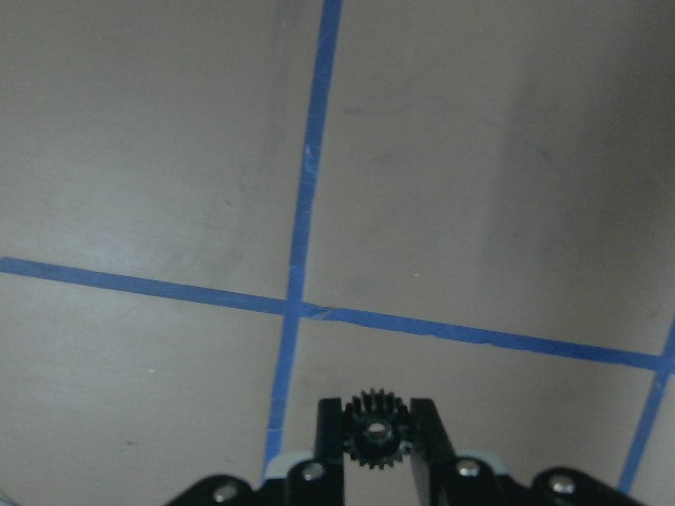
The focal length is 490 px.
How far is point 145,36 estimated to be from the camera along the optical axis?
0.853 ft

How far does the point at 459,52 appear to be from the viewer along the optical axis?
263 millimetres

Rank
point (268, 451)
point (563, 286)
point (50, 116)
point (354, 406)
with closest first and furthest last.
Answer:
point (354, 406)
point (50, 116)
point (563, 286)
point (268, 451)

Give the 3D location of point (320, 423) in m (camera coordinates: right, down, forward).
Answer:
(-0.007, 0.050, 0.141)

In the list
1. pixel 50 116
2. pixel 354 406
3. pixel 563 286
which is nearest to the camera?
pixel 354 406

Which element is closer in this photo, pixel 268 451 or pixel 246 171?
pixel 246 171

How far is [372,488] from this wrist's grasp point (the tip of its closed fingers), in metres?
0.198

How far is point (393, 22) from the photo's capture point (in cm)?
25.9

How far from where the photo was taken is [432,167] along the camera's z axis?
0.278 meters

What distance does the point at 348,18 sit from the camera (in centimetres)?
25.9

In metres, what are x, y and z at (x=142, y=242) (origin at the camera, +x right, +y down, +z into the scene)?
(-0.119, -0.004, 0.287)

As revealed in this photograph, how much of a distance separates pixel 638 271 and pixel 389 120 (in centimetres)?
17.6

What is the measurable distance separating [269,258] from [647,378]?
252mm

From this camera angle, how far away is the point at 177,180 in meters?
0.279

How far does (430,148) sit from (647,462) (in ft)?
0.849

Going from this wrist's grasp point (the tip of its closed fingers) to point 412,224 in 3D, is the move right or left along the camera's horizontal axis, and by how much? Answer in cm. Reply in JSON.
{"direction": "right", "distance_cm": 3.0}

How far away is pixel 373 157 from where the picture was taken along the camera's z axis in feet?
0.907

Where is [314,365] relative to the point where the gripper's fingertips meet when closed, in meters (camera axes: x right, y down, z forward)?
(-0.029, 0.013, 0.148)

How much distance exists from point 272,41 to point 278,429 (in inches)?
9.29

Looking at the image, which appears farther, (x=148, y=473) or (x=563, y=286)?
(x=148, y=473)

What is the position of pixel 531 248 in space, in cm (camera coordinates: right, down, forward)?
(11.1, -0.1, 29.0)

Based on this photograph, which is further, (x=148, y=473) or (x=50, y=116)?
(x=148, y=473)

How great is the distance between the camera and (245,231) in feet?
0.939

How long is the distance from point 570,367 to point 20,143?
1.161ft

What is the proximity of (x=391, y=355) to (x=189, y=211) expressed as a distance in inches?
5.94

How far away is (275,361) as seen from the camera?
1.005ft

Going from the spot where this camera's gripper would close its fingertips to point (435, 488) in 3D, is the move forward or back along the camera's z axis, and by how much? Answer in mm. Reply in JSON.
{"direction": "back", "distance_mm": 41}
